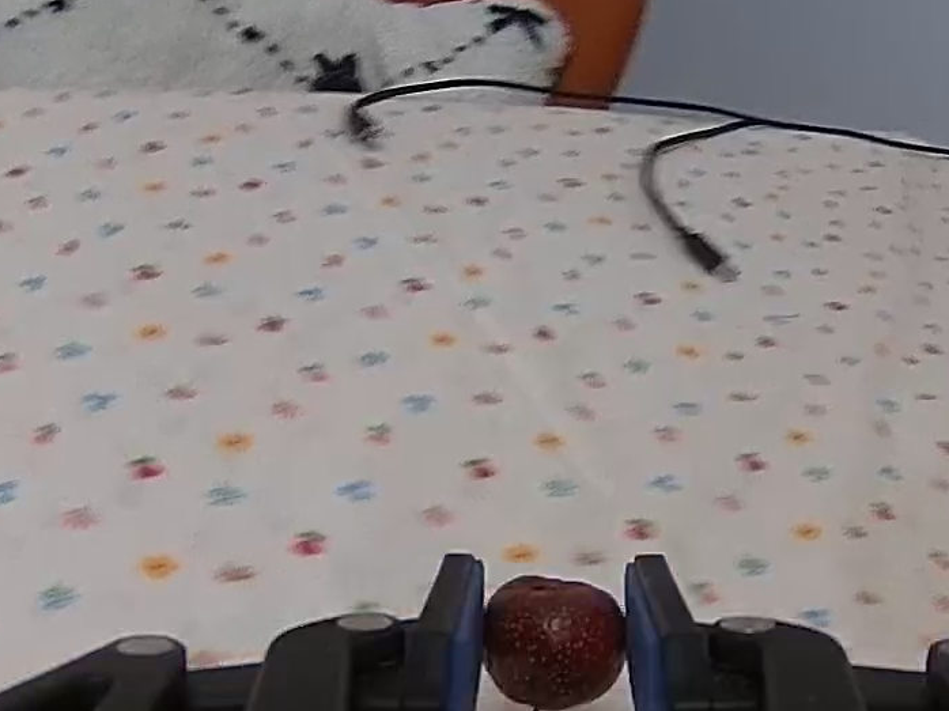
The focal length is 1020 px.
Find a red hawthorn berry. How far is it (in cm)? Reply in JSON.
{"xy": [554, 639], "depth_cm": 13.9}
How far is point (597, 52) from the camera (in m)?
0.787
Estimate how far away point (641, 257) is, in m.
0.399
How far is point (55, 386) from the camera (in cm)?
24.7
